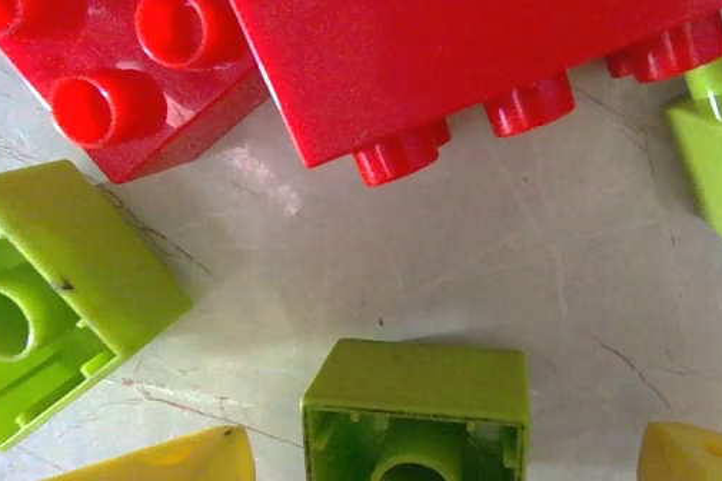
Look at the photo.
L/R of the small red plastic brick seen at <106, 5> w.r.t. gripper	left
TCP to the small red plastic brick seen at <106, 5> along tool axis	0.005 m
distance, fingertips to the lime green brick seen at <418, 430>	0.011 m
required vertical end effector shift to the small red plastic brick seen at <106, 5>, wrist frame	0.068 m up
